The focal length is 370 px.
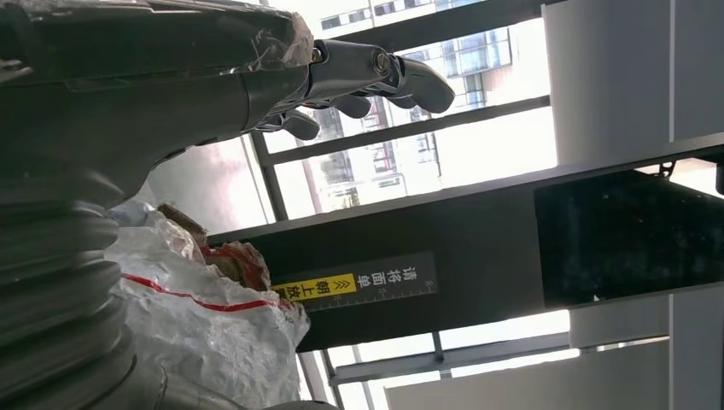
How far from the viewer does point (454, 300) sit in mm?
331

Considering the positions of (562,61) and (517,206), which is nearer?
(517,206)

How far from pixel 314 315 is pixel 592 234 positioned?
0.253 metres

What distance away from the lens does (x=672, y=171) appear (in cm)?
28.4

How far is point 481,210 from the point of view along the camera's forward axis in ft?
1.007

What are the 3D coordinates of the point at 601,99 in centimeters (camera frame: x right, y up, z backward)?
(127.1, 57.1, -194.1)

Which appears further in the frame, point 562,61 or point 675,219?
point 562,61

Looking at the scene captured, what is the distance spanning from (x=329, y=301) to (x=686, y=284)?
307mm

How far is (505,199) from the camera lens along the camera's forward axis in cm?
30.3

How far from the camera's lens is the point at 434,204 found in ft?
1.012

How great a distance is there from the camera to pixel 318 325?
0.351 m

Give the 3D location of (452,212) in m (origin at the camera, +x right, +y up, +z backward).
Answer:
(0.076, -0.004, -0.309)

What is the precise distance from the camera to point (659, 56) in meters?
1.847

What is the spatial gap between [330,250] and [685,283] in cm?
30.3

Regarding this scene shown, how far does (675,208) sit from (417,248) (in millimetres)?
207

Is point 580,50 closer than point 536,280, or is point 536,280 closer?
point 536,280

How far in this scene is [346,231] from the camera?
0.320m

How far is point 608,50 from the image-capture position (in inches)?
73.99

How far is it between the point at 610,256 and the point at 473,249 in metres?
0.113

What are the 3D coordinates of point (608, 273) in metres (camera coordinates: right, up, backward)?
(0.210, -0.057, -0.312)

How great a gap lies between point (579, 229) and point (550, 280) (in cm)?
5.0
